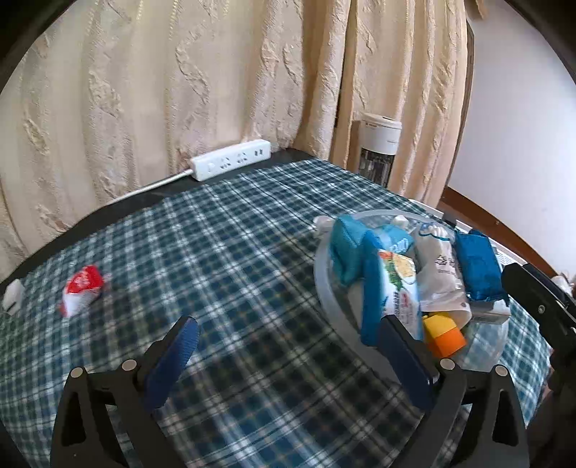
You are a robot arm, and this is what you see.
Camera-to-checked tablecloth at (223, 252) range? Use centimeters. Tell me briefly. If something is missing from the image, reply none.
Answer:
Looks like 24.9 centimeters.
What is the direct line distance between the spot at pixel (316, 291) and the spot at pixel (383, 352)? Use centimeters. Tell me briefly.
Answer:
About 11.8 centimeters.
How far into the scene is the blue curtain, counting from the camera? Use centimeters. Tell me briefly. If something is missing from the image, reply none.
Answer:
none
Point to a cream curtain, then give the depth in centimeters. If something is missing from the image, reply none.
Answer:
(180, 90), 28.8 centimeters
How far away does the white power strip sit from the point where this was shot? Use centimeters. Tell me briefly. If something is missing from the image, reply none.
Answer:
Depth: 42.4 centimeters.
